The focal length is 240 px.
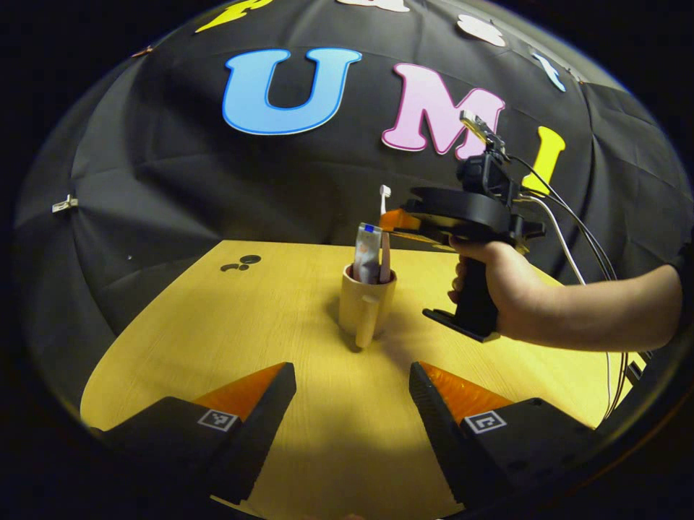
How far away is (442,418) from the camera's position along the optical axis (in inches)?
2.84

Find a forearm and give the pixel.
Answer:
(602, 310)

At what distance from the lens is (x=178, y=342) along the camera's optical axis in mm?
252

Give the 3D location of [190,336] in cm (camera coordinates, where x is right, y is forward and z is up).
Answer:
(-23.6, 27.2, -12.7)

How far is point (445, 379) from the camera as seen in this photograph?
0.107m

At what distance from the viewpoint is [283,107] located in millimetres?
391

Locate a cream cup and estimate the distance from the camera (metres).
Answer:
(367,303), 0.257 metres

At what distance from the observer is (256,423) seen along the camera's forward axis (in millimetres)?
70

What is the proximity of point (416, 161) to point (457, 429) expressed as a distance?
582mm

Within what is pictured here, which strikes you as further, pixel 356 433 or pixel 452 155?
pixel 452 155

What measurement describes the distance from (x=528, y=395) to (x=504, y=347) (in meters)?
0.116

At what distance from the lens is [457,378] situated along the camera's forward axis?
4.16 inches

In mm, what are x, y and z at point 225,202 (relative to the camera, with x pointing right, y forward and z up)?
(-325, 545, 176)

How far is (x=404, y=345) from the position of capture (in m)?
0.313

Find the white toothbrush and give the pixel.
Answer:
(385, 260)

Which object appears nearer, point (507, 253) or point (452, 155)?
point (507, 253)

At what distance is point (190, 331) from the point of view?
282 millimetres

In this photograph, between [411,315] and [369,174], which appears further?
[369,174]

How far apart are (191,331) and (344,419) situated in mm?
263

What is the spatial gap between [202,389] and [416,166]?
25.27 inches
